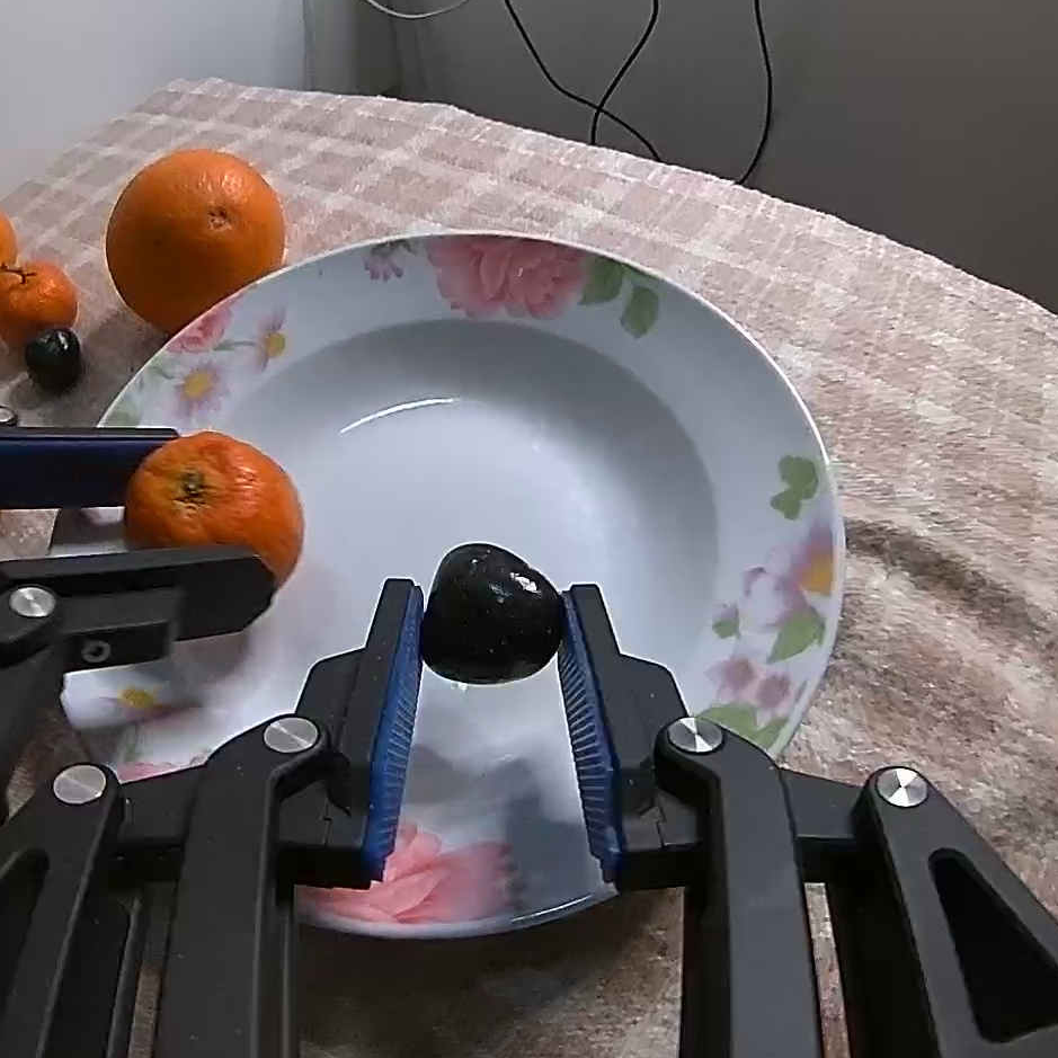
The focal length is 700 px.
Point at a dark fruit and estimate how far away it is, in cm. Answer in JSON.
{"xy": [490, 627], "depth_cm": 11.4}
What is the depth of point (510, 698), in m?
0.14
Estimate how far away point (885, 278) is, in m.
0.22
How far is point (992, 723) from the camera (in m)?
0.12
